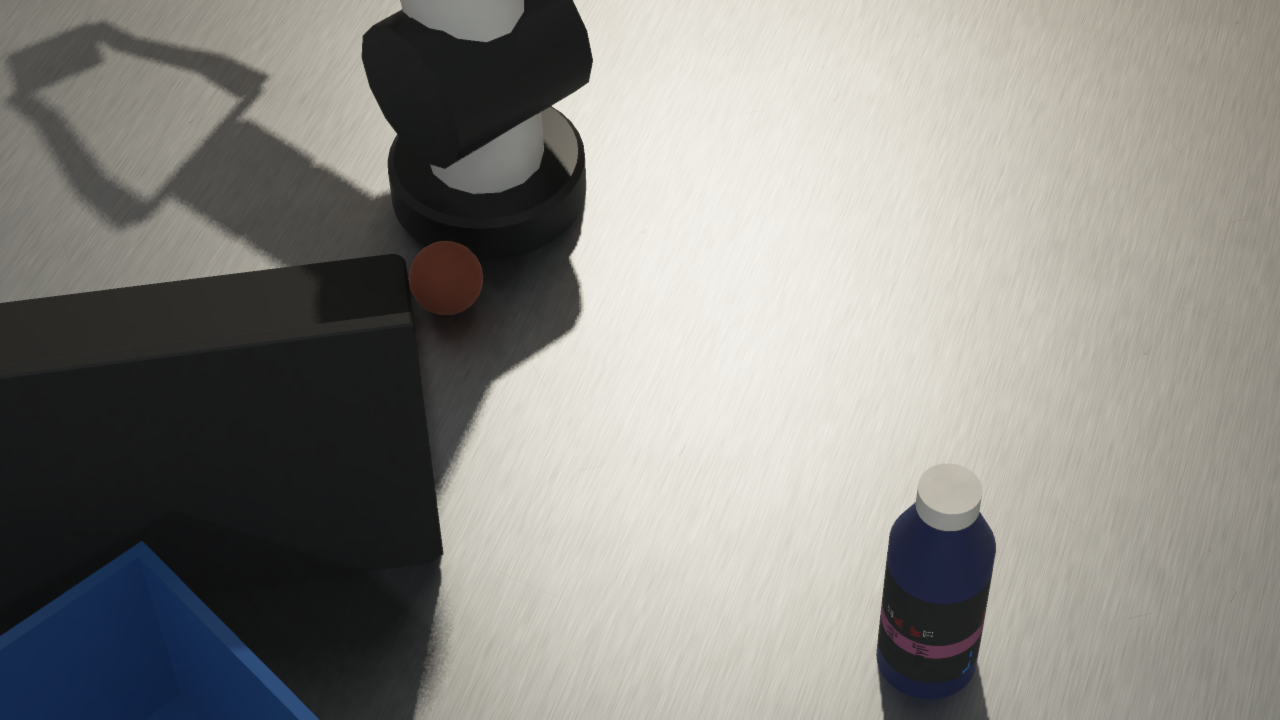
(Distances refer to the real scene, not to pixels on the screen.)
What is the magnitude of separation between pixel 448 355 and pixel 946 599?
35.8 cm

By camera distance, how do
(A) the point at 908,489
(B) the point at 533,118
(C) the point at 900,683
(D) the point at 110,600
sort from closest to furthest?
(D) the point at 110,600 < (C) the point at 900,683 < (A) the point at 908,489 < (B) the point at 533,118

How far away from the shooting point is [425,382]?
4.238ft

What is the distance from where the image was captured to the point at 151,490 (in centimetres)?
111.0

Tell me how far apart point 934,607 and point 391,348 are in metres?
0.29

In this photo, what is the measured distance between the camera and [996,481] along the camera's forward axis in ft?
4.06

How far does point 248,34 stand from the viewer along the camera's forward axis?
149.3 cm

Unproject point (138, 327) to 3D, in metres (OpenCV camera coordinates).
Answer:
(-0.288, -0.019, 1.307)

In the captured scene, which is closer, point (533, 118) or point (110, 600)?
point (110, 600)

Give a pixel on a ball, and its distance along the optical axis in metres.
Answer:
(445, 278), 1.294 metres

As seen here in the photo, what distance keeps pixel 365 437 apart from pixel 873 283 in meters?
0.37

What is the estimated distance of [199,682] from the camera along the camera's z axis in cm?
110.9

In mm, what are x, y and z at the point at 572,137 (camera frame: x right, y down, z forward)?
(-41, -134, 1372)

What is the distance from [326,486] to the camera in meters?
1.13

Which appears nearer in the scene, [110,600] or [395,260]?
[110,600]

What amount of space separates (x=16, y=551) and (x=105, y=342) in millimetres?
196

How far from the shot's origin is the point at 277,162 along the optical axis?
4.635 ft

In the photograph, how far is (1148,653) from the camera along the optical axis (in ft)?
3.82
